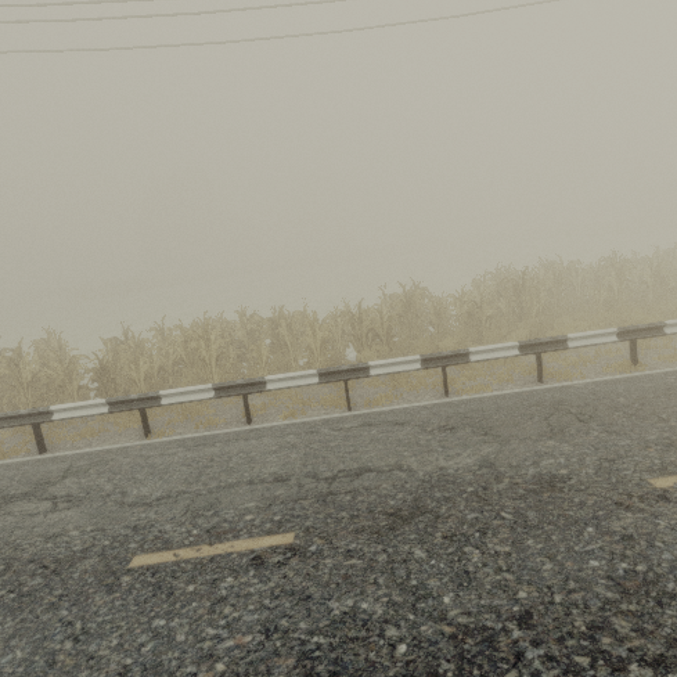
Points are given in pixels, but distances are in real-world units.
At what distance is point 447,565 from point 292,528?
183 centimetres

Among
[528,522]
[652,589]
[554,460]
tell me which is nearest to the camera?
[652,589]

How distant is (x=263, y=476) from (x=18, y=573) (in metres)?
2.78

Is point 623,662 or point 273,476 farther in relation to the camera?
point 273,476

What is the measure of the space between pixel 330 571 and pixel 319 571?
113 mm

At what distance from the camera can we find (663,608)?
345 centimetres

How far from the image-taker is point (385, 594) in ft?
13.4

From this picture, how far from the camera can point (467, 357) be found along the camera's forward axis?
28.4 feet

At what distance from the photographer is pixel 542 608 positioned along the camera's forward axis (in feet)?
12.0

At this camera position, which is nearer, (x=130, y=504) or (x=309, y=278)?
(x=130, y=504)

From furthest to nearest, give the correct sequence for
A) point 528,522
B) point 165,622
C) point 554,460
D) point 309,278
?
point 309,278 → point 554,460 → point 528,522 → point 165,622

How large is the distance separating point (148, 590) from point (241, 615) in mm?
1126

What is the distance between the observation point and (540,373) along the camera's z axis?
8.87 m

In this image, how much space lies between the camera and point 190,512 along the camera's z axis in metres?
5.94

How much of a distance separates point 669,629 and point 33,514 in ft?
24.3

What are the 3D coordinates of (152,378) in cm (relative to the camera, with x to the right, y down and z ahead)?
(-465, 98, 1181)

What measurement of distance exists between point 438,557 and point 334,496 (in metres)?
1.69

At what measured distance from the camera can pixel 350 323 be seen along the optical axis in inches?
475

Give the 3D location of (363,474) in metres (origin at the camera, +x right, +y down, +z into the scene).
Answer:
(0.37, 1.83, 6.15)

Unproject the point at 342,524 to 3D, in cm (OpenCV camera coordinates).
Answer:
(7, 208, 516)

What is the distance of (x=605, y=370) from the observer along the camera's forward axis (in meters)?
8.99

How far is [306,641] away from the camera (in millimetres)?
3798

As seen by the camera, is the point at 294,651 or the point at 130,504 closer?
the point at 294,651
